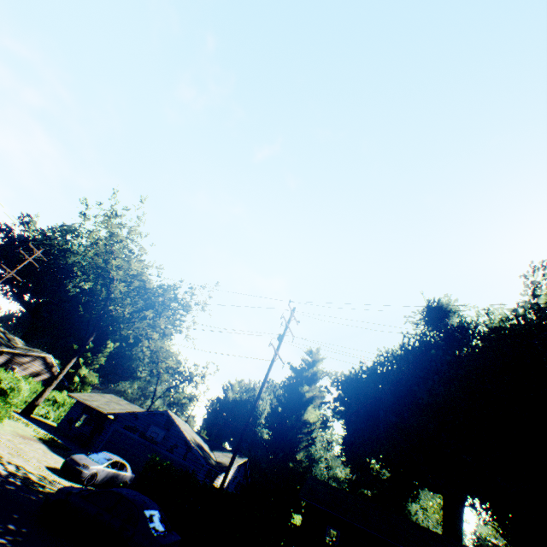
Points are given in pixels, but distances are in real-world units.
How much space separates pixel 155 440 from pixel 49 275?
2162 inches

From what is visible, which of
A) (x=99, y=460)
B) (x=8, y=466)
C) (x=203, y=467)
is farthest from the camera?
(x=203, y=467)

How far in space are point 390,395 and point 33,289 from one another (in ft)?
243

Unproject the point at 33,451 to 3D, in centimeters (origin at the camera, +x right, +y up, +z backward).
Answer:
(-1511, -1123, -1723)

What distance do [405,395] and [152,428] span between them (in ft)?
76.3

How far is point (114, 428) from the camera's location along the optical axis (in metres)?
25.2

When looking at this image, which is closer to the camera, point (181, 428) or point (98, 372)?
point (181, 428)

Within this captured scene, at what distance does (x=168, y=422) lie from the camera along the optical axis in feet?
81.4

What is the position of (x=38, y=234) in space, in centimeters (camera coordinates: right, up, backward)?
(-5533, 917, -6450)

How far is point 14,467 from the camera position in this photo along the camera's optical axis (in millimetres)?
12648

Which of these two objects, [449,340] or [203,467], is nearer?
[203,467]

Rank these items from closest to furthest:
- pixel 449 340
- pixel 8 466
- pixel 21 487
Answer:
pixel 21 487 < pixel 8 466 < pixel 449 340

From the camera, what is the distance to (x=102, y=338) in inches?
2402

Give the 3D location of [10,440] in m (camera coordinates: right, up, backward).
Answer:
(-16.40, -10.42, -17.06)

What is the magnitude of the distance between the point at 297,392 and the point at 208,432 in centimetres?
3409

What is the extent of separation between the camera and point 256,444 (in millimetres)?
53062

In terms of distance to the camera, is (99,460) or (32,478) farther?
(99,460)

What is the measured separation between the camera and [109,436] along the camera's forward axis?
24781 millimetres

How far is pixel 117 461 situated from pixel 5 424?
11.0m

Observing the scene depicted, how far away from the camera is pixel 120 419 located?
2564 cm

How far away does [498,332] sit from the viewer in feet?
86.0

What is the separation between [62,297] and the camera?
5588 centimetres

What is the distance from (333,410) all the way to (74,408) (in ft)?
104
